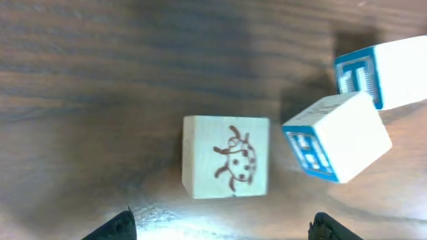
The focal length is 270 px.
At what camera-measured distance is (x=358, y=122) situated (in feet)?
0.38

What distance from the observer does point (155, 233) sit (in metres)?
0.12

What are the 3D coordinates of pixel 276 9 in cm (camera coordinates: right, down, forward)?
(3.2, -5.6, 13.9)

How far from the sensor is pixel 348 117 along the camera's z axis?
0.372 feet

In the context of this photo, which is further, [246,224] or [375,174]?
[375,174]

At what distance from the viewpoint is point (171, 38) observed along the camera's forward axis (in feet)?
0.41

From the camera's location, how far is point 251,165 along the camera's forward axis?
0.10 meters

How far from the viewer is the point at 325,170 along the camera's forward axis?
119 millimetres

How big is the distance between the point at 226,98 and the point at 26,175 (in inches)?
3.60

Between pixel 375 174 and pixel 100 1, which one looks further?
pixel 375 174

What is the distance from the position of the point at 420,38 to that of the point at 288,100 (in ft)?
0.22

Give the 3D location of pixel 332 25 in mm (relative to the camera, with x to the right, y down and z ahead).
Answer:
(65, -52, 147)

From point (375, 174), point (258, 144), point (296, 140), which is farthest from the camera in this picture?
point (375, 174)

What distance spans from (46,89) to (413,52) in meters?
0.16

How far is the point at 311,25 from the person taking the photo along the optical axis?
14.4cm

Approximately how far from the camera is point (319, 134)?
0.11m

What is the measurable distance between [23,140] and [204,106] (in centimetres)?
7.7

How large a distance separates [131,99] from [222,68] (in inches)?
1.76

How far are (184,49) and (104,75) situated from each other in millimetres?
37

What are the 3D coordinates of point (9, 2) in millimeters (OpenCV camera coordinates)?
(-80, -46, 111)

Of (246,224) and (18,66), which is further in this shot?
(246,224)

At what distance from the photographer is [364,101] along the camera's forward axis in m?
0.12

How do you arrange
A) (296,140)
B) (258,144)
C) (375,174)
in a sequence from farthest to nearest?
(375,174), (296,140), (258,144)
